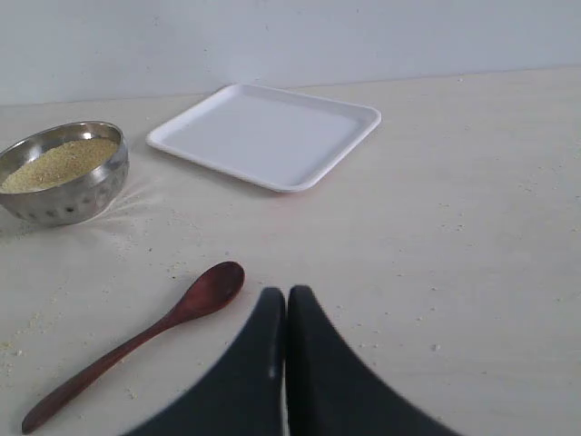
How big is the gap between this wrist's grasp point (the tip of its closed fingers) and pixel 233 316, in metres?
0.24

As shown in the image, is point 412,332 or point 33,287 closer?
point 412,332

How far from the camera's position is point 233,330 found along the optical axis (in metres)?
0.34

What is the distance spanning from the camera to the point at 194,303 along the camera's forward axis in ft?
1.16

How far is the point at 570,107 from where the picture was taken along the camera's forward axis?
0.52m

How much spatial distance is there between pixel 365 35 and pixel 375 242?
0.34 meters

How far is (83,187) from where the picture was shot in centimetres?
42.0

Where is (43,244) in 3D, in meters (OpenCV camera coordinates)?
(-0.244, 0.045, 0.449)

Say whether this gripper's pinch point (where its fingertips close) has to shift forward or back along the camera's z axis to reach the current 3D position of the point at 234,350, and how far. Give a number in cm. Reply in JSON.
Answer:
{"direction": "back", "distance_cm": 3.6}

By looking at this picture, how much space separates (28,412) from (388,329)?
25.2cm

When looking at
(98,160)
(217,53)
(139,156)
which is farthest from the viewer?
(217,53)

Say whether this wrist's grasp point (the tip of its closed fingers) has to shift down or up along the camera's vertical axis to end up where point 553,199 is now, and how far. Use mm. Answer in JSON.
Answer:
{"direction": "up", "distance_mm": 32}

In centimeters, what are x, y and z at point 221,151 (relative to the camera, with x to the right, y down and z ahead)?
(-8.1, -5.8, 54.6)

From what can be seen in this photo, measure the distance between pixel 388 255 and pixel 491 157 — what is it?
0.18 metres

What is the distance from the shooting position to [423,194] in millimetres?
433

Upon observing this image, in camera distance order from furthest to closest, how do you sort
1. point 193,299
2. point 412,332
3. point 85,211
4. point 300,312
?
point 85,211
point 193,299
point 412,332
point 300,312

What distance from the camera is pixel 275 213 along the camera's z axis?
17.33 inches

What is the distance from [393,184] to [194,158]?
0.761 ft

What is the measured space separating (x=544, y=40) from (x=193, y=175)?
478 millimetres

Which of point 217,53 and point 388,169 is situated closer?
point 388,169

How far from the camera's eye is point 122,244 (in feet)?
1.42

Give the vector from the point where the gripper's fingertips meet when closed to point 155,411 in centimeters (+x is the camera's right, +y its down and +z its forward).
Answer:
(-8.6, 10.6, 17.3)

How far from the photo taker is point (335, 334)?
91mm

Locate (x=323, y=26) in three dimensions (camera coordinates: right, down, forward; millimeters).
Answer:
(48, -234, 612)

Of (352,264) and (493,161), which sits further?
(493,161)

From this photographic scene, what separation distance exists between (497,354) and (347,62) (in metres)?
0.46

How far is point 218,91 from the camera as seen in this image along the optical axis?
694mm
